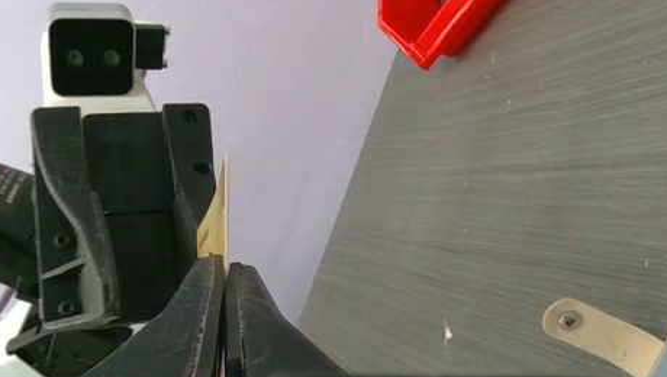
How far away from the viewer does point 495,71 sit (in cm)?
55.9

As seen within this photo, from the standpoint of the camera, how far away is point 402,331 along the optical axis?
0.535m

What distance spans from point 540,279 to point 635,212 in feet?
0.236

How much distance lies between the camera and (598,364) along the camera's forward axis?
34.2 centimetres

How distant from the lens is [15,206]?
32.8 cm

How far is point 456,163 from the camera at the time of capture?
55.8 cm

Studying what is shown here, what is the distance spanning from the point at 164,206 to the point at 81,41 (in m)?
0.091

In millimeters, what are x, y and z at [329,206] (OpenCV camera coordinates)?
(-8, 24, 837)

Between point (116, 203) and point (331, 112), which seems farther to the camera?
point (331, 112)

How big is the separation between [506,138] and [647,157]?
14.0 centimetres

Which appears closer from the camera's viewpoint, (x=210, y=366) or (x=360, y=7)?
(x=210, y=366)

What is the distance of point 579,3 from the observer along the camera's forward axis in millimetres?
483

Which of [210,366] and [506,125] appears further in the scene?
[506,125]

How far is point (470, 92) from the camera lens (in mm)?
585

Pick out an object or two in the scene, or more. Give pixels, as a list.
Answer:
- card (215, 221)

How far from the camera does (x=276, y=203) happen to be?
0.815 meters

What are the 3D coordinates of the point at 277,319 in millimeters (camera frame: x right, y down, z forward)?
(-10, 22, 105)

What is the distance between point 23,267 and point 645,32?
1.287 ft
